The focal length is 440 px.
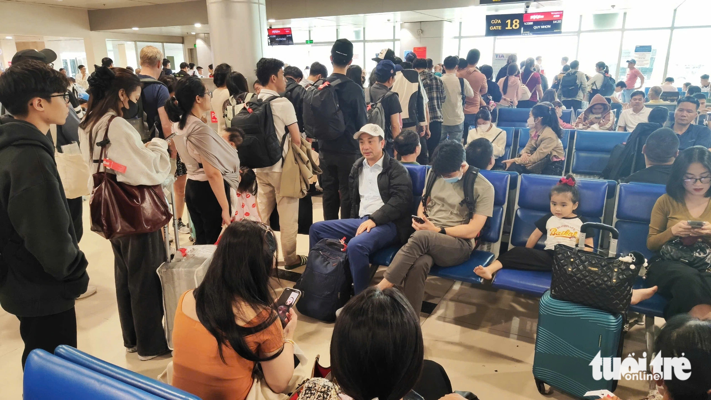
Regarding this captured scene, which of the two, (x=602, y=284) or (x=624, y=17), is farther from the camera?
(x=624, y=17)

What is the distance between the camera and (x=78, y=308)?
3.30 meters

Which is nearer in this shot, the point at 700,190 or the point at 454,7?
the point at 700,190

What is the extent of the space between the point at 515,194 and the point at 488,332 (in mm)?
990

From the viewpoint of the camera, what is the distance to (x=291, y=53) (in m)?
19.7

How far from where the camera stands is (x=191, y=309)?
1456 millimetres

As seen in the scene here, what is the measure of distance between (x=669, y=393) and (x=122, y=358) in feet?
9.12

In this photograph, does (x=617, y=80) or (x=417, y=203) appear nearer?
(x=417, y=203)

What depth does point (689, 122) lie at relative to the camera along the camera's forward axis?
4.05 meters

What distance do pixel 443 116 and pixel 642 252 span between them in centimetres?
348

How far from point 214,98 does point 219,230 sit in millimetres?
1786

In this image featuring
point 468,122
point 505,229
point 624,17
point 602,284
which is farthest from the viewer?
point 624,17

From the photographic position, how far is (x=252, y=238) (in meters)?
1.51

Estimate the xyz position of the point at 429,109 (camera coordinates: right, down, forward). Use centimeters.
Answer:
(93, -114, 550)

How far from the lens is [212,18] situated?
5488 millimetres

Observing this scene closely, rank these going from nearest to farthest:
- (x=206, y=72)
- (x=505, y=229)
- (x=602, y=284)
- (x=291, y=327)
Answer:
(x=291, y=327)
(x=602, y=284)
(x=505, y=229)
(x=206, y=72)

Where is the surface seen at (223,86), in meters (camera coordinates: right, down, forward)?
(-1.32, -1.14, 4.39)

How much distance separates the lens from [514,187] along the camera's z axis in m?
3.15

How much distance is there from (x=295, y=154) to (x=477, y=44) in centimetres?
1403

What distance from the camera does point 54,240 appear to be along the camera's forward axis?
1.69m

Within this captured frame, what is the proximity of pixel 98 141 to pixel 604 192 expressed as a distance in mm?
2951

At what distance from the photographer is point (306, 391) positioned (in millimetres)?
1195

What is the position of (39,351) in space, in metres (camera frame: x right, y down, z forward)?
(-0.80, 0.38, 1.10)
